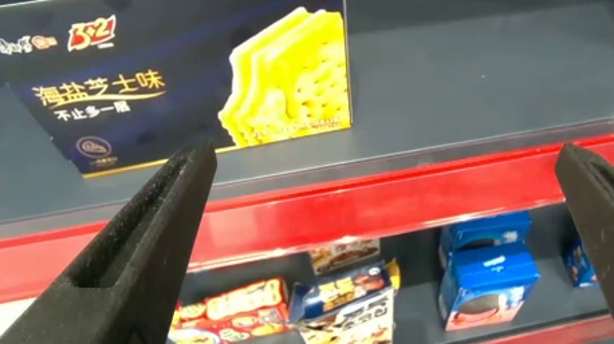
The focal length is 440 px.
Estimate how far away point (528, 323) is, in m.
0.603
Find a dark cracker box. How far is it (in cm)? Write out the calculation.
Position in the image: (177, 48)
Edges: (3, 80), (346, 27)
Apparent span = sqrt((346 - 3)^2 + (80 - 27)^2) = 347 px
Physical span: about 16.4 cm
Depth = focal length * physical span / apparent span = 440 * 16.4 / 347 = 20.8 cm
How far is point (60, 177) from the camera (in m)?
0.260
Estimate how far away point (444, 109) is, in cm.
28.0
